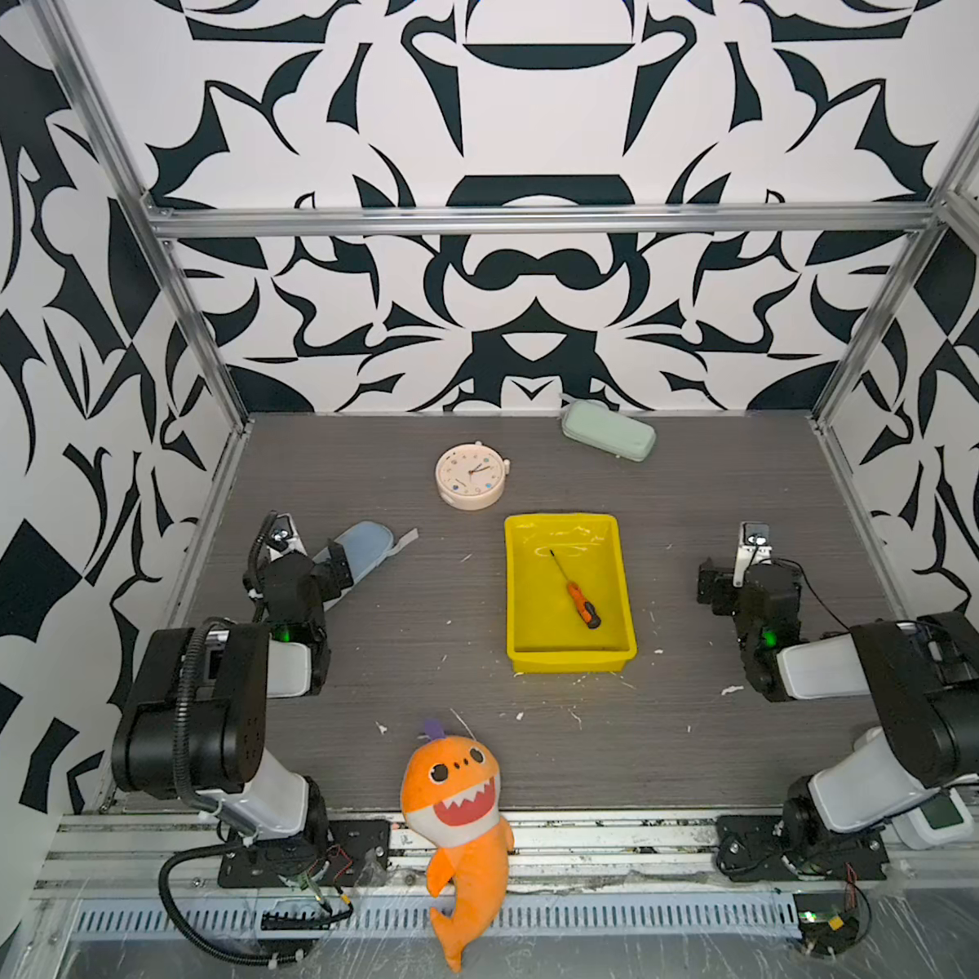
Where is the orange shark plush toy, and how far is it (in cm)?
(449, 787), 71.5 cm
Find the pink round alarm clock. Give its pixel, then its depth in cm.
(471, 476), 110.7 cm
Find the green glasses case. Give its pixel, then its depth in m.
(629, 439), 1.168 m
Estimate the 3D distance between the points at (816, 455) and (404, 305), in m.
0.84
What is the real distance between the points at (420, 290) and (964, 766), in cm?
95.7
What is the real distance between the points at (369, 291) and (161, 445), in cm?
43.1
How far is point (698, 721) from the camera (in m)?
0.86
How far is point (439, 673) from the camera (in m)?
0.91
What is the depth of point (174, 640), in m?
0.51
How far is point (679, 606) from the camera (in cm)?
96.2
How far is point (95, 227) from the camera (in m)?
0.90
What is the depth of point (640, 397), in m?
1.26
